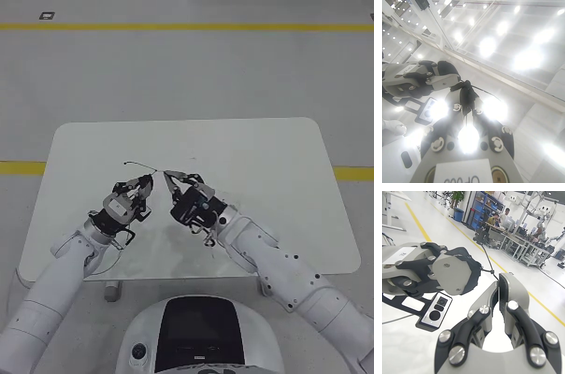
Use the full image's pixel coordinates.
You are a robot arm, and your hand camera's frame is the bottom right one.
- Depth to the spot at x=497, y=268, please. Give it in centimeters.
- That's 265.3 cm.
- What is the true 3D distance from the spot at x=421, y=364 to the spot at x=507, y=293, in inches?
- About 12.5 in apart.
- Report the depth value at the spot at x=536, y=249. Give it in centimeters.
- Its depth is about 346.9 cm.
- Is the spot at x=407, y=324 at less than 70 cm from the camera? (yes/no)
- yes
